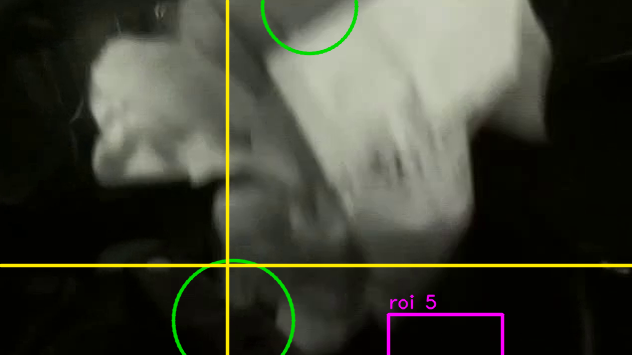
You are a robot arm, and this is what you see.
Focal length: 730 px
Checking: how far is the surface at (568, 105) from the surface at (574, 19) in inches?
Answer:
2.0 in.
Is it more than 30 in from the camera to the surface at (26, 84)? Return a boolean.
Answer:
False
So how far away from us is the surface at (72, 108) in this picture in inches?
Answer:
15.4 in.
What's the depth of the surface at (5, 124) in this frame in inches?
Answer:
13.0 in.
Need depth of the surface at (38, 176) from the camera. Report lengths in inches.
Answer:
14.0 in.
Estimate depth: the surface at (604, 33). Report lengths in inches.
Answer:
17.0 in.
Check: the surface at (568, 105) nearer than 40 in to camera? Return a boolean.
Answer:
True
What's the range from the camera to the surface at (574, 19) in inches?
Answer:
17.1 in.
